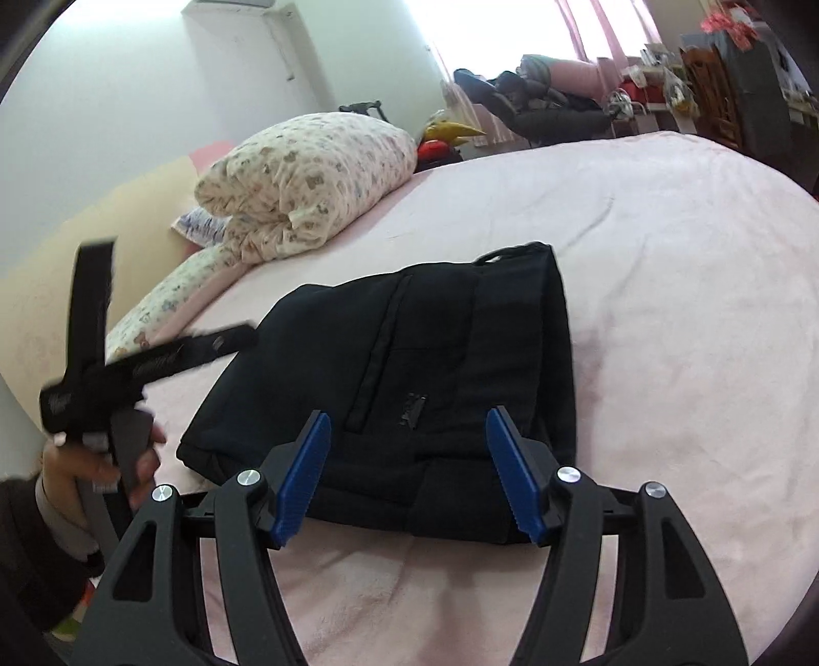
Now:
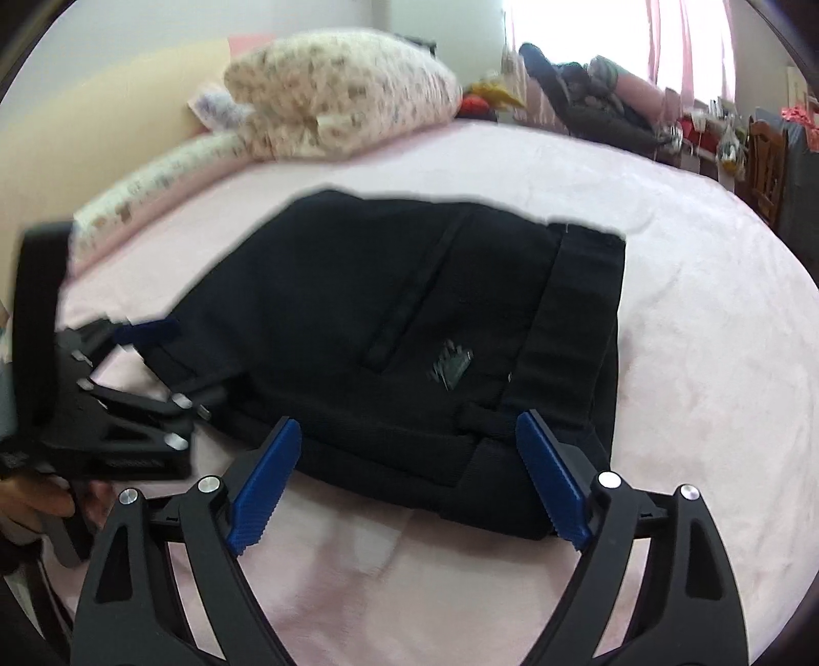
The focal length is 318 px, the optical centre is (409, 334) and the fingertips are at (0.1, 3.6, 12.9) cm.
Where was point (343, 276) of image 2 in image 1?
[323, 364]
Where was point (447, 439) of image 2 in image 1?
[410, 468]
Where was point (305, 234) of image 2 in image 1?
[290, 336]
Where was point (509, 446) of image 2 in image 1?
[459, 459]
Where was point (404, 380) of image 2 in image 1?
[378, 433]
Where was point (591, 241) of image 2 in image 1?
[512, 258]
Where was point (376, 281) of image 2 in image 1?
[348, 360]
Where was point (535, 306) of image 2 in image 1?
[467, 337]
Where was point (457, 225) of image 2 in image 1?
[400, 290]
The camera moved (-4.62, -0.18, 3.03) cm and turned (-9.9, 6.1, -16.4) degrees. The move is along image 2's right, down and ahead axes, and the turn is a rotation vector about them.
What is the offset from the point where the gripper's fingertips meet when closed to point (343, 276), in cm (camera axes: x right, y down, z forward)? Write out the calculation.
Match in image 1: (323, 364)
Lens distortion: small
Corrected for the turn = (323, 364) rotated by (9.9, -6.1, 16.4) degrees = (288, 278)
Shift in x = 288 − 343 = -55 px
Pixels from centre = 288 − 409 = -121 px
Depth = (focal length × move right − pixels from centre × move ahead) ÷ shift = (318 × (-4.62) − (-121) × 3.03) ÷ (-55) = (-1469.16 − (-366.63)) ÷ (-55) = -1102.53 ÷ (-55) = 20.0 cm
Right of the camera ≈ -4.3 cm
Down from the camera ≈ -3.7 cm
Offset = (right, down, depth) − fingertips = (-4.3, -3.7, 20.0) − (0.1, 3.6, 12.9) = (-4.4, -7.3, 7.1) cm
Is that point where the fingertips would close? no
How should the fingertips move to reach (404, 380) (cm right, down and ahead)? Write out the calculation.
Match in image 1: (378, 433)
Lens distortion: small
Corrected for the turn = (378, 433) rotated by (9.9, -6.1, 16.4) degrees = (327, 360)
Shift in x = 327 − 404 = -77 px
Pixels from centre = 327 − 409 = -82 px
Depth = (focal length × move right − pixels from centre × move ahead) ÷ shift = (318 × (-4.62) − (-82) × 3.03) ÷ (-77) = (-1469.16 − (-248.46)) ÷ (-77) = -1220.7 ÷ (-77) = 15.9 cm
Right of the camera = (x − centre x) × depth ÷ focal length = (404 − 409) × 15.9 ÷ 318 = -0.2 cm
Down from the camera = (y − centre y) × depth ÷ focal length = (380 − 334) × 15.9 ÷ 318 = 2.3 cm
Offset = (right, down, depth) − fingertips = (-0.2, 2.3, 15.9) − (0.1, 3.6, 12.9) = (-0.3, -1.3, 3.0) cm
Is that point where the fingertips would close? no
